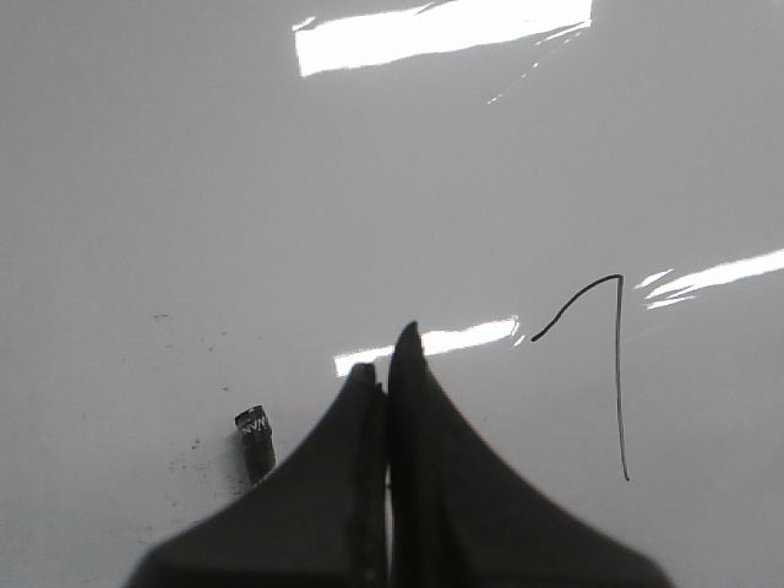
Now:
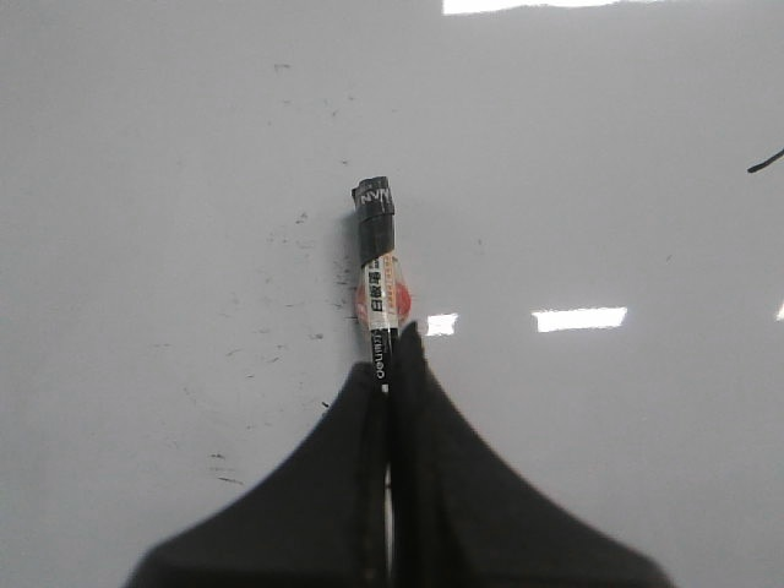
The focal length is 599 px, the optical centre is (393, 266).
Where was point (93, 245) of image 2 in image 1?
[15, 504]
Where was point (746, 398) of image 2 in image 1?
hidden
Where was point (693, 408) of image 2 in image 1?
hidden
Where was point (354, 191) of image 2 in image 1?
[236, 420]
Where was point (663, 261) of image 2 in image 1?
[483, 422]
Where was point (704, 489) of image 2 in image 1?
out of view
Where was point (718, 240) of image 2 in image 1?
[519, 398]
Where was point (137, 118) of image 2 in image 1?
[38, 384]
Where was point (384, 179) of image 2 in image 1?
[260, 408]
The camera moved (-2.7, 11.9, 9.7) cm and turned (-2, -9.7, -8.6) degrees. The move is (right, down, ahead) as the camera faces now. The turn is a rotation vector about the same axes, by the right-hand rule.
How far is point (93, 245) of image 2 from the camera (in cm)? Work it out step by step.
In image 1: (15, 504)
Lens distortion: small
Corrected for the turn = (15, 504) rotated by (2, 9.7, 8.6) degrees = (121, 415)
Parallax in y = 415 − 245 = 170 px
Pixels from centre = 415 − 266 = 149 px
Depth = (focal length × move down − pixels from centre × move ahead) / parallax = (599 × 11.9 − 149 × 9.7) / 170 = (7128.1 − 1445.3) / 170 = 5682.8 / 170 = 33.4 cm
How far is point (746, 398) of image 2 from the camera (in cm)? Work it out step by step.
In image 1: hidden, so can't triangulate
Depth by eye ≈ 33.2 cm
